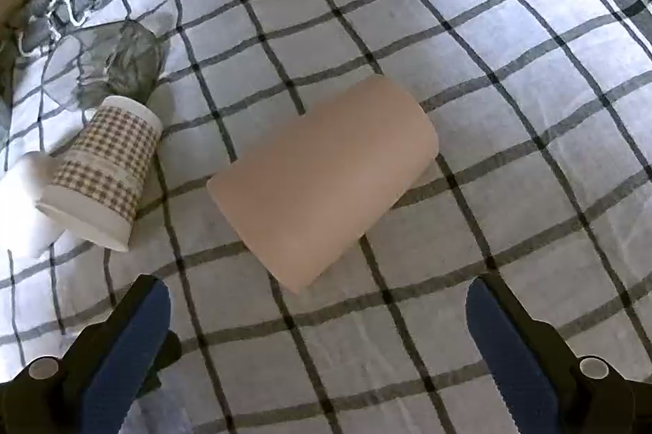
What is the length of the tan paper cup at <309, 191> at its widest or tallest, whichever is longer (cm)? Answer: 10.4 cm
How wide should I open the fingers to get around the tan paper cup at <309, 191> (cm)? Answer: 6.4 cm
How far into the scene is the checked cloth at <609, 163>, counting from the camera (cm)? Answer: 21.1 cm
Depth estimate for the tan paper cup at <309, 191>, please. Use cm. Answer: 19.1 cm
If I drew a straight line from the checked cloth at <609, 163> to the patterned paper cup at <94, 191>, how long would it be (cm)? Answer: 31.0 cm
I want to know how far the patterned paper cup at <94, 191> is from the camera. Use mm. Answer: 240 mm
